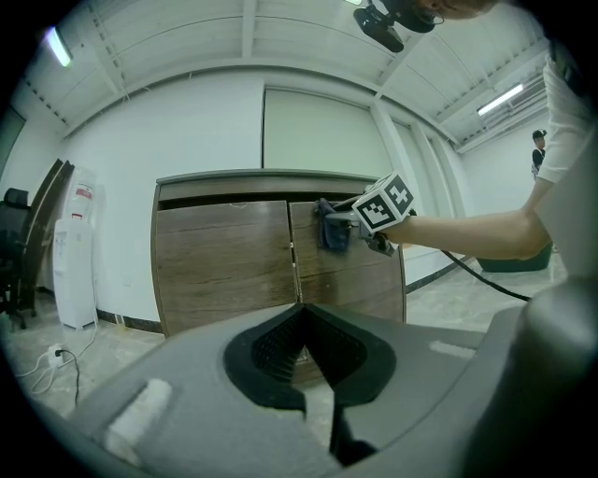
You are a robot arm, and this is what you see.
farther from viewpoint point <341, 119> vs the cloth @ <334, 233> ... point <341, 119>
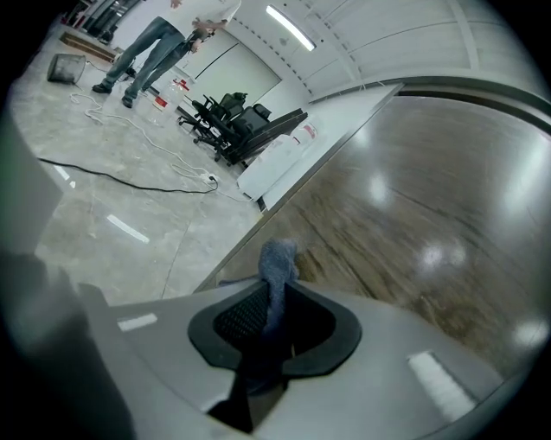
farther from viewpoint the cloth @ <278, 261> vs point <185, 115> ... point <185, 115>
